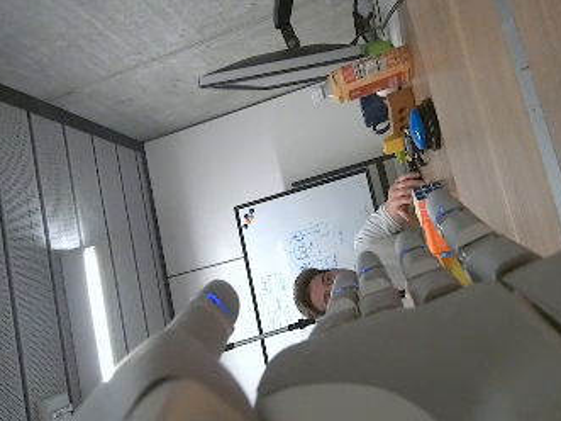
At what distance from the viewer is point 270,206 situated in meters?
2.11

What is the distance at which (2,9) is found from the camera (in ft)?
4.33

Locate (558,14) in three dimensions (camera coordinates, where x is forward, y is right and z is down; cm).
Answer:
(19.5, 15.0, -9.7)

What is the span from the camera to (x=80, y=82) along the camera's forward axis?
5.916 feet

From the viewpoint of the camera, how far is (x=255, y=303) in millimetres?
2103

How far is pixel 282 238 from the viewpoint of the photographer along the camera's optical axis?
6.850ft

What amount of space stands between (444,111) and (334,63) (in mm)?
385

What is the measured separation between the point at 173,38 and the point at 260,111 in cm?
83.7

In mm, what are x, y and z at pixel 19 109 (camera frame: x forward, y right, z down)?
(1764, -1170, -416)

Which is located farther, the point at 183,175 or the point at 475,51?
the point at 183,175

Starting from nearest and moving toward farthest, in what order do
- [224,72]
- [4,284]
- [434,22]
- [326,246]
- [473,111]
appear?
[473,111] < [434,22] < [224,72] < [4,284] < [326,246]

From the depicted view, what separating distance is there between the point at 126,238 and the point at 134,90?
2.523 ft

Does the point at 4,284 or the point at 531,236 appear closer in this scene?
the point at 531,236

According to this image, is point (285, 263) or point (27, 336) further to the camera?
point (285, 263)

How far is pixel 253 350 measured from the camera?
90.38 inches

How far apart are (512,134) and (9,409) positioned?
176.7 centimetres

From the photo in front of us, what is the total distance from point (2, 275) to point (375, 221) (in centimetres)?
143.9

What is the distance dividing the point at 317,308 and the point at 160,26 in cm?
120.8

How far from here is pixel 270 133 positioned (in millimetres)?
2397

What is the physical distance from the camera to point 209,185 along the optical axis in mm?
2479

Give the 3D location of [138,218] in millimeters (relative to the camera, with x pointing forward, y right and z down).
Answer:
(2363, -869, 45)

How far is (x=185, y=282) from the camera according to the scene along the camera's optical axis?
2.48m

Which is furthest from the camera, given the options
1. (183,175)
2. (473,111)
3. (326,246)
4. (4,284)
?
(183,175)
